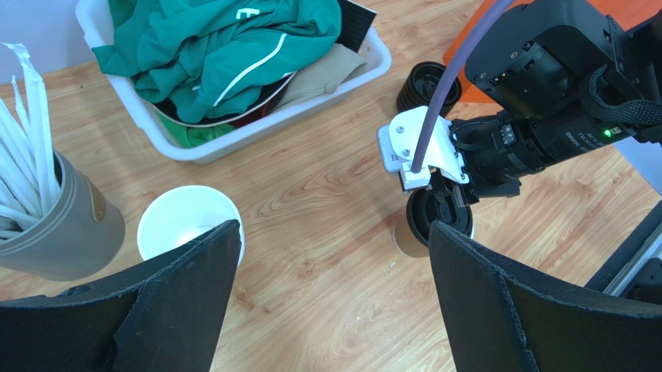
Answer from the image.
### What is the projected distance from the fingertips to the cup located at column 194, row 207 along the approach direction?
107 millimeters

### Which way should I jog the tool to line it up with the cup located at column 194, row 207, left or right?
Left

